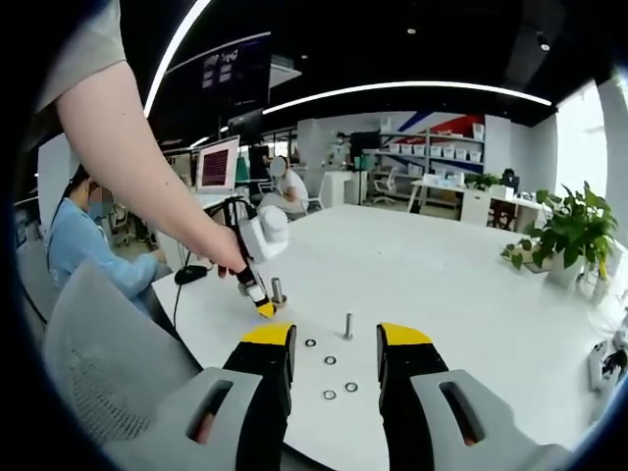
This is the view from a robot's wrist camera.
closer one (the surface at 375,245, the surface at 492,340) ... The surface at 492,340.
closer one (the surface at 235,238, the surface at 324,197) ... The surface at 235,238.
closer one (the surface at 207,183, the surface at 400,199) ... The surface at 207,183.
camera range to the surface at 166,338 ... 0.278 m.
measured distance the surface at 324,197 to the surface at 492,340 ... 3.521 m.
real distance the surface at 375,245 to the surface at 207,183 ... 0.795 m.
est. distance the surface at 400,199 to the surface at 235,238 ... 5.198 m.
